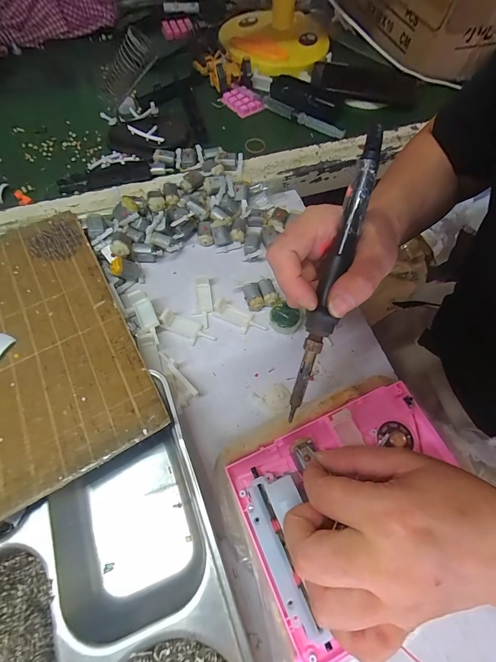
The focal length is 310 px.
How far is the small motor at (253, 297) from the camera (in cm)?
33.4
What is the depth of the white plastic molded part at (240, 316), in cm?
32.6
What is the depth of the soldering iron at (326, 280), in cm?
21.2
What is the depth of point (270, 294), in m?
0.329
